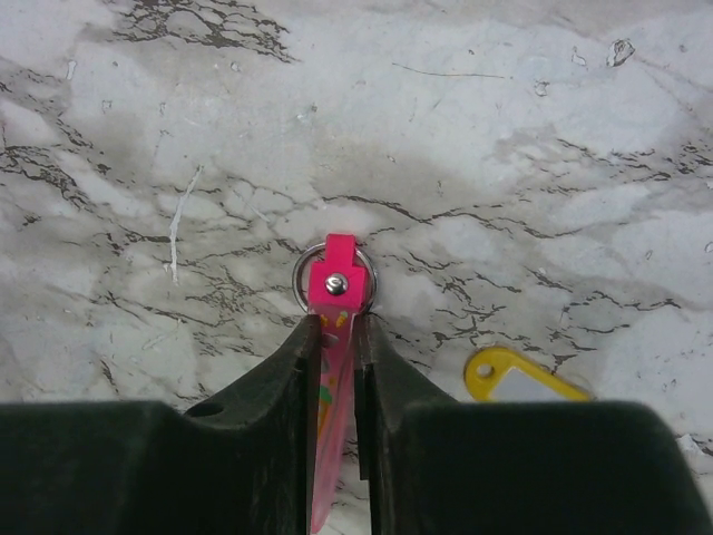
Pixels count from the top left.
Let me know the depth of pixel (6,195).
Approx. 161mm.

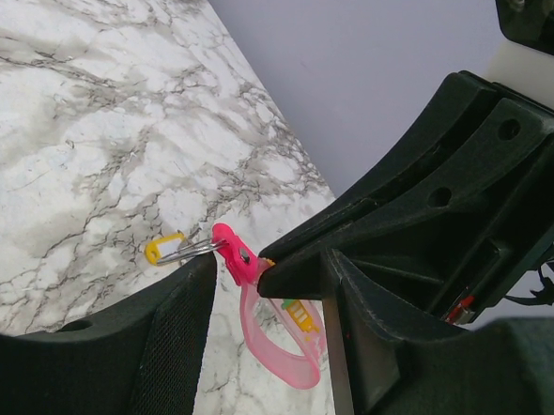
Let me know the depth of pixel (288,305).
Approx. 169mm.

